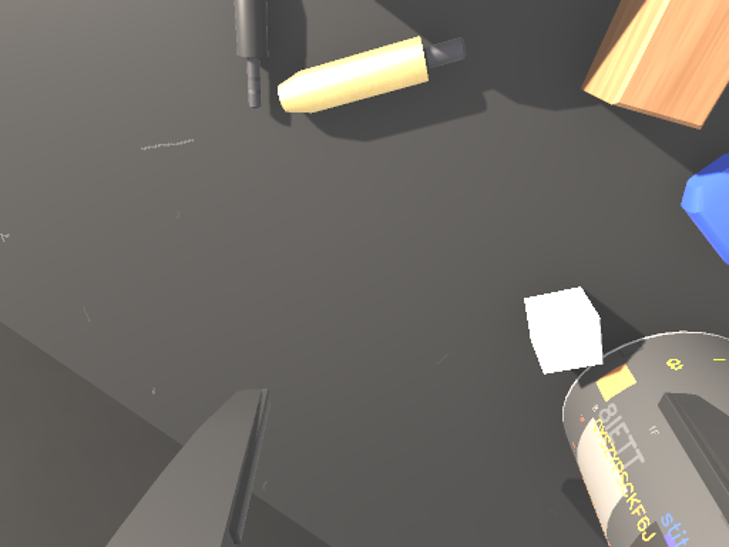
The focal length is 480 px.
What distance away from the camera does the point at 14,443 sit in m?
0.418

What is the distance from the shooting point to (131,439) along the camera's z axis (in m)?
0.501

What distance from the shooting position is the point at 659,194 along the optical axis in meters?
0.150

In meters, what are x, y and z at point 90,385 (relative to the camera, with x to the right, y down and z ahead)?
(-0.289, 0.118, 0.501)

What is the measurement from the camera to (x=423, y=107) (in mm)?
141

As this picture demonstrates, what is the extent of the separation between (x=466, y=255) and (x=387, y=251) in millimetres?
27

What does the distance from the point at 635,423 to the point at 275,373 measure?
5.19 inches

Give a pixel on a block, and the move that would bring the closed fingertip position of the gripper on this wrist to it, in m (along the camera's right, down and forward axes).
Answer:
[664,59], offset (0.044, -0.080, -0.009)

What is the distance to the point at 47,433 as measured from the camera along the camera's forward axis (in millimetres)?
442

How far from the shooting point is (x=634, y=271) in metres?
0.164

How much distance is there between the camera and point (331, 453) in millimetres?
220

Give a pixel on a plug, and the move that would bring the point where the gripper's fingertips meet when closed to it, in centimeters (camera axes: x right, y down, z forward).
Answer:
[366, 74], offset (-2.4, -8.4, 0.9)

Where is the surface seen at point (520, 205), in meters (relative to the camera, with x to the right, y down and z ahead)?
(0.051, -0.022, 0.154)

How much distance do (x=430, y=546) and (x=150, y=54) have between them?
0.256m

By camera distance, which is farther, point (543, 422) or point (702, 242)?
point (543, 422)

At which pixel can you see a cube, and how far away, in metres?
(564, 331), 0.154 metres

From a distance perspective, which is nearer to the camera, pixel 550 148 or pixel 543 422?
pixel 550 148

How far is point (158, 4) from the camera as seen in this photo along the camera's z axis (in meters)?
0.132

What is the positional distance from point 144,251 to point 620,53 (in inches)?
6.28

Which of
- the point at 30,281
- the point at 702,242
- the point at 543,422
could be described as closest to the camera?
the point at 702,242
